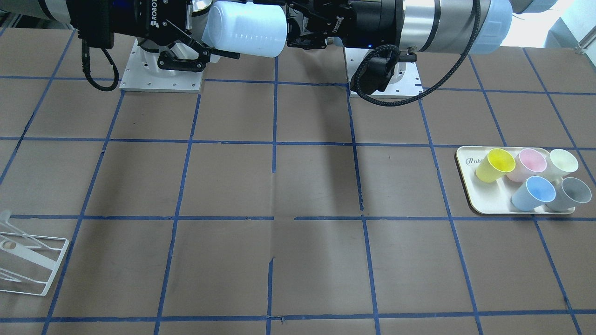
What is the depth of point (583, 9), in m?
2.28
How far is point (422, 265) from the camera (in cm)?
80.7
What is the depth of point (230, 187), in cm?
90.0
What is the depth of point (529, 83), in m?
1.15
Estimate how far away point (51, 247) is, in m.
0.78
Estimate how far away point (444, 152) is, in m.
0.98
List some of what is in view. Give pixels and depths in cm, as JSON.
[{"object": "blue plastic cup on tray", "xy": [535, 191], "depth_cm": 87.1}, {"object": "cream serving tray", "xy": [495, 197], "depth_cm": 90.7}, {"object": "pink plastic cup", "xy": [528, 162], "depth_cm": 91.9}, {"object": "grey plastic cup", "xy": [570, 194], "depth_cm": 86.6}, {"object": "cream white plastic cup", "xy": [560, 163], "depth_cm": 92.0}, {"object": "white wire cup rack", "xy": [28, 264], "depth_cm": 76.1}]
